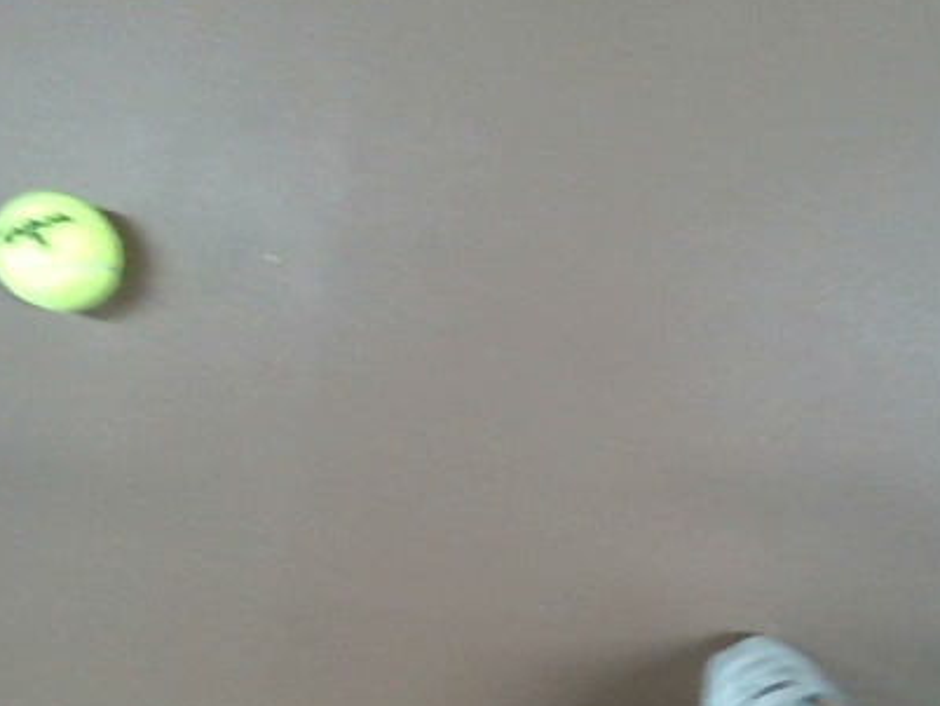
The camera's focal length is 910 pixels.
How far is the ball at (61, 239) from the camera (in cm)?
53.6
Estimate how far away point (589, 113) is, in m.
0.560
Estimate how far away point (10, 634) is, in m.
0.616
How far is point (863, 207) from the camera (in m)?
0.570
